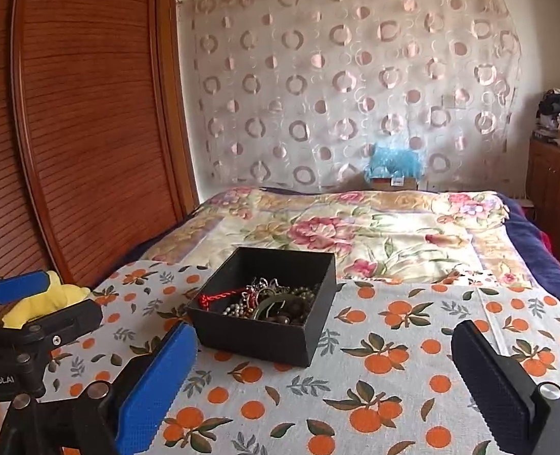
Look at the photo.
From the lens, the slatted reddish wooden wardrobe at (x=70, y=97) is about 0.8 meters away.
Of the spot at (x=524, y=229) and the spot at (x=546, y=204), the more distant from the viewpoint is the spot at (x=546, y=204).
Measured from the camera, the spot at (x=219, y=92) is 2.1 meters away.
Measured from the camera, the spot at (x=226, y=93) is 2.1 meters away.
